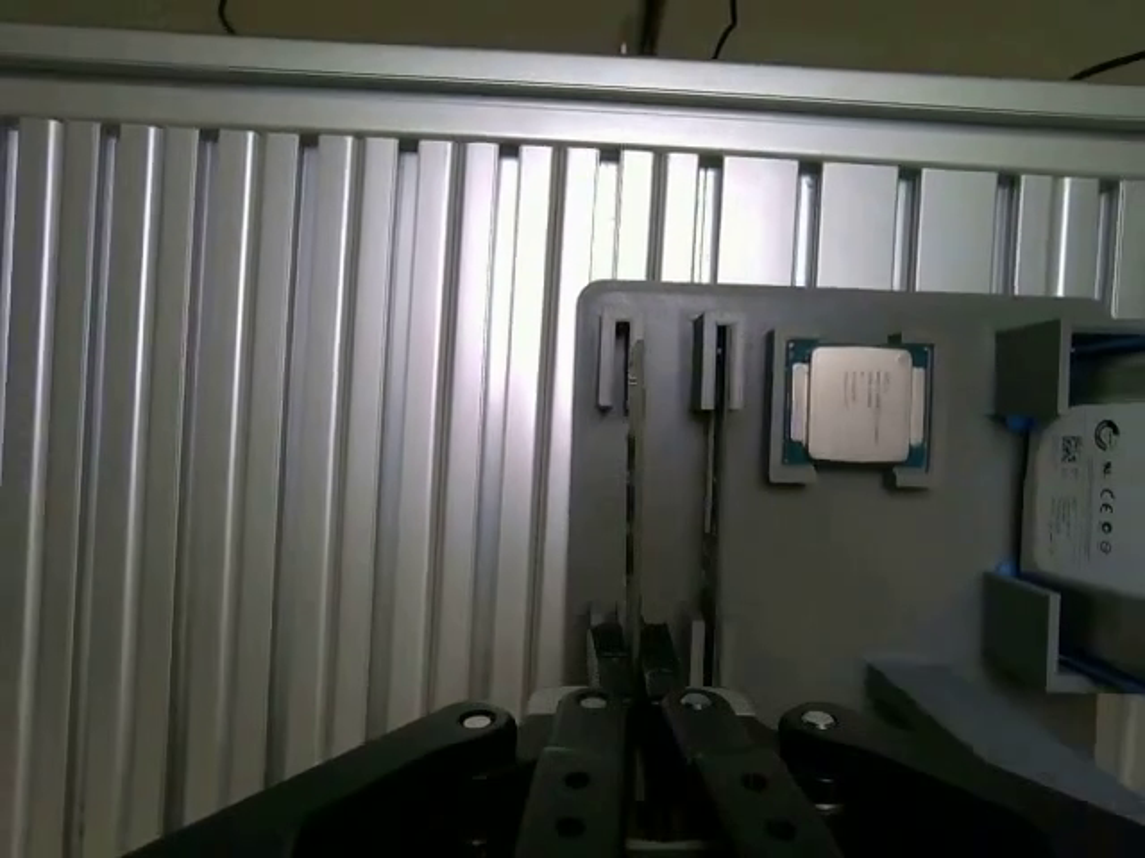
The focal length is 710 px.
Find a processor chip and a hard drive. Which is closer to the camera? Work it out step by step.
Processor chip: at (856, 404), depth ~ 25.6 cm
Hard drive: at (1090, 503), depth ~ 22.9 cm
Comparison: 22.9 < 25.6
Closer to the camera: hard drive
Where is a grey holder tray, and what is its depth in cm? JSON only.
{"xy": [804, 574], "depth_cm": 26.9}
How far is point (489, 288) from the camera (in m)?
0.280
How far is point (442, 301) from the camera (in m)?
0.279
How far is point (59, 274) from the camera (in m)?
0.280
